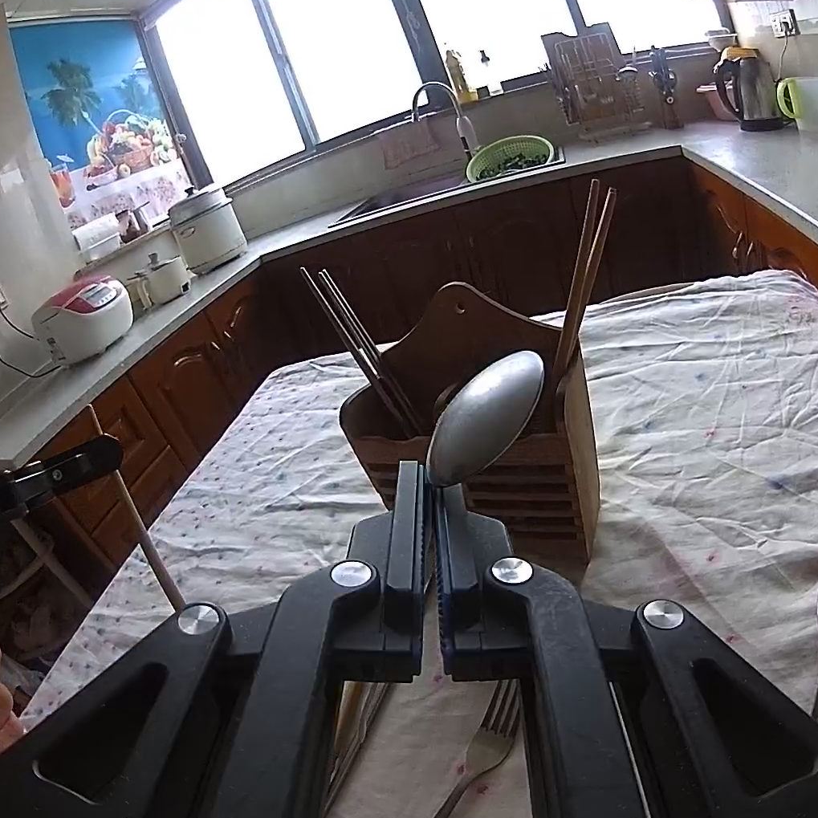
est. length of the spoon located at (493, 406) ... 1.4 inches
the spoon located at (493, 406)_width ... 0.7 inches
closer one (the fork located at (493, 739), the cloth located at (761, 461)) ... the fork
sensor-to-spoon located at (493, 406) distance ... 4.1 inches
